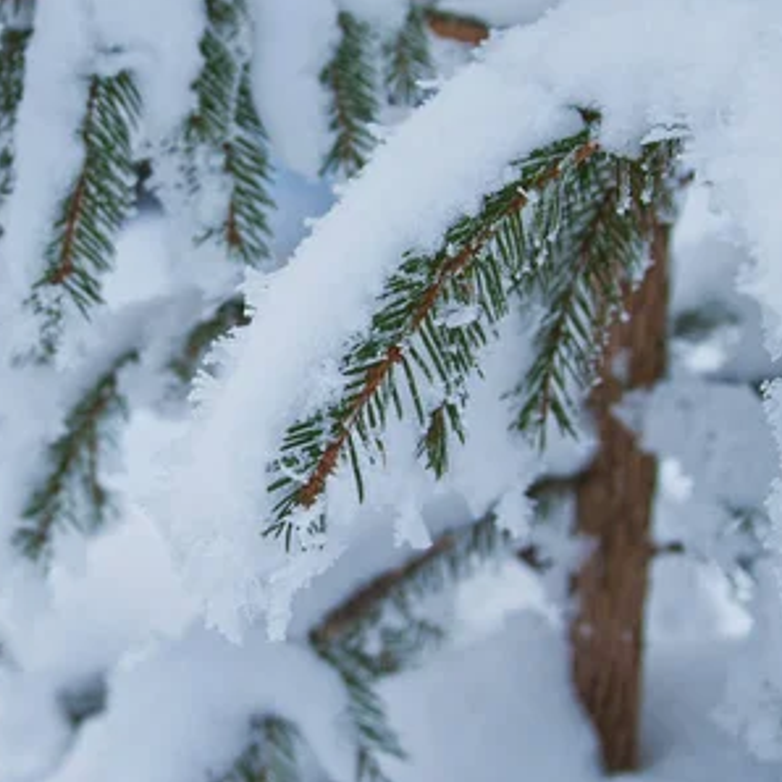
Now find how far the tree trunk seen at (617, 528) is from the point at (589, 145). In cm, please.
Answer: They're about 38.7 cm apart.
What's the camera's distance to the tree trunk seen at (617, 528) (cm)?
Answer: It's roughly 68.6 cm from the lens.
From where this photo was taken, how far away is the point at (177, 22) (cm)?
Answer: Its depth is about 47.4 cm.
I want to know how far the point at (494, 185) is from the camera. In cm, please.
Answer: Roughly 34.3 cm from the viewpoint.
